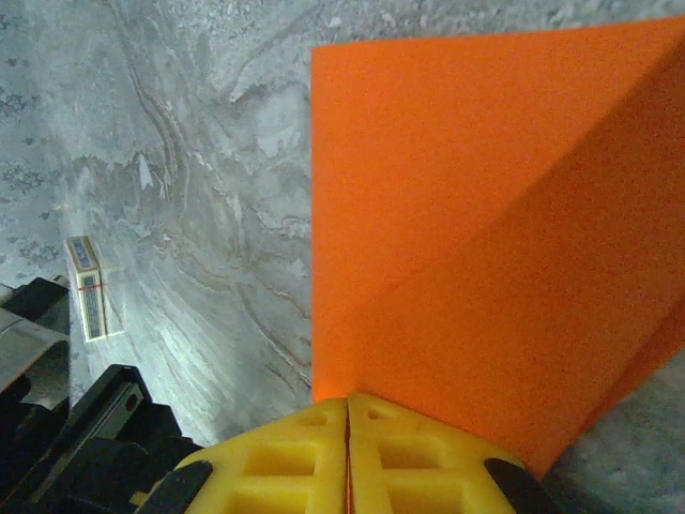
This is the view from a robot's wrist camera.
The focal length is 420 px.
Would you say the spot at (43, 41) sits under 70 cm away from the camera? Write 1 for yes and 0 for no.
1

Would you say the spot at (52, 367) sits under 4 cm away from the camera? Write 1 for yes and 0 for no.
0

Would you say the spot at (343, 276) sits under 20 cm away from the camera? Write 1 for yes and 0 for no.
1

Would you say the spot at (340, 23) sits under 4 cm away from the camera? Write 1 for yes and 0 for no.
0

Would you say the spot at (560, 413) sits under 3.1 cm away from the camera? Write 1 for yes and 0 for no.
0

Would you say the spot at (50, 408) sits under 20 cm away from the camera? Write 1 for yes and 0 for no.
1

